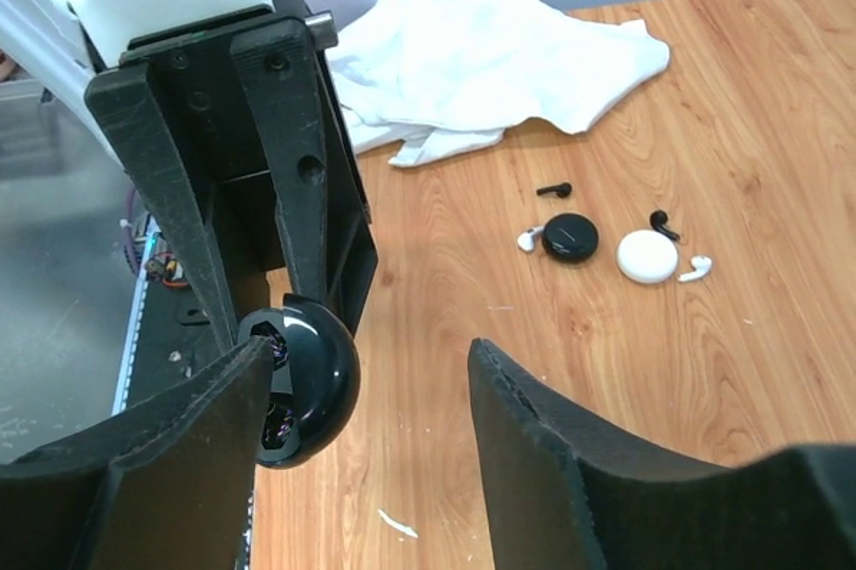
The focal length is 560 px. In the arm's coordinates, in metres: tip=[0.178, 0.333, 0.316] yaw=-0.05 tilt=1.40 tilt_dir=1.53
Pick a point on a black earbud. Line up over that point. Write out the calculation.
Black earbud: at (660, 218)
Where the gripper would land: (420, 515)
Error right in the picture ≈ 0.223 m
Error up in the picture ≈ 0.241 m
Picture right, in the arm's axes = (cos(yaw), sin(yaw)) = (cos(-0.05), sin(-0.05)) = (0.999, -0.050)
Picture up, in the arm's axes = (-sin(yaw), cos(yaw)) = (0.050, 0.999)
Move = error right × picture right + error up × picture up = 0.223 × (0.999, -0.050) + 0.241 × (0.050, 0.999) = (0.235, 0.230) m
Goal = tip + move = (0.178, 0.333) + (0.235, 0.230) = (0.413, 0.563) m
Length of the move = √(0.235² + 0.230²) = 0.329 m
Lined up already (within 0.02 m)? 0.329 ≥ 0.02, so no
